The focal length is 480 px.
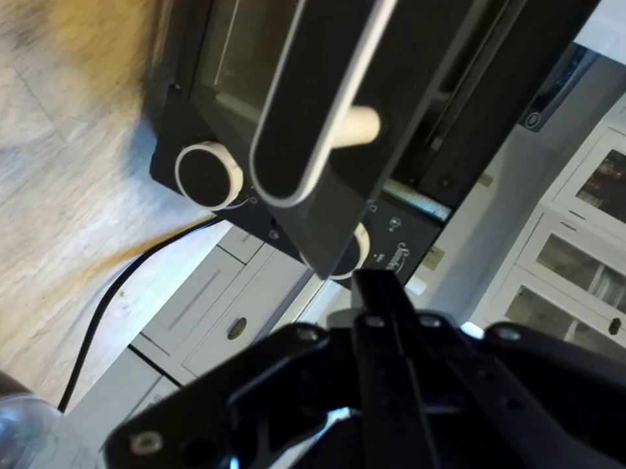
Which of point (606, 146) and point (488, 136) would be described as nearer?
point (488, 136)

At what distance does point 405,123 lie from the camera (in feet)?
0.49

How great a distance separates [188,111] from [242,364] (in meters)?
0.21

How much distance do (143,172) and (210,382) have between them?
283 mm

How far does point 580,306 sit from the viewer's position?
6.215 feet

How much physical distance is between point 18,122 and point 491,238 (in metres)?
2.01

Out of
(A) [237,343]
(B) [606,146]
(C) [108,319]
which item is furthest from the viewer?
(B) [606,146]

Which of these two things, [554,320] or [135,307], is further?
[554,320]

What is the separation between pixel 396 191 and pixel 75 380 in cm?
30.0

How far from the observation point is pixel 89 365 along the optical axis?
460 mm

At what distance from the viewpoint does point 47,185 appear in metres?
0.28

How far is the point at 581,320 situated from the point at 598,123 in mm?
746

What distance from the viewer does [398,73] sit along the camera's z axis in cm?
14.6

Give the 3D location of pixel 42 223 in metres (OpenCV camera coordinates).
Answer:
(-0.169, -0.007, 0.290)

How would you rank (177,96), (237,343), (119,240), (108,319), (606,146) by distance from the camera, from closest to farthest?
(177,96), (119,240), (108,319), (237,343), (606,146)

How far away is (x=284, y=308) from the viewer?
1.47 m

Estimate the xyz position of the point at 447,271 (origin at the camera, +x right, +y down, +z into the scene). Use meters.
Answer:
(0.561, 0.155, 2.032)

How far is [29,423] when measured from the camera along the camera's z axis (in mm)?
275

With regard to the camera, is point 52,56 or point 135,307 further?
point 135,307

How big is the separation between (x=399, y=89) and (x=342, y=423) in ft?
0.33

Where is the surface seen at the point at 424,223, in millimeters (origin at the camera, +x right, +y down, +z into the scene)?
(63, -6, 275)

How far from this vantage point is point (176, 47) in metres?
0.30

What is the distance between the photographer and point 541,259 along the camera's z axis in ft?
6.31
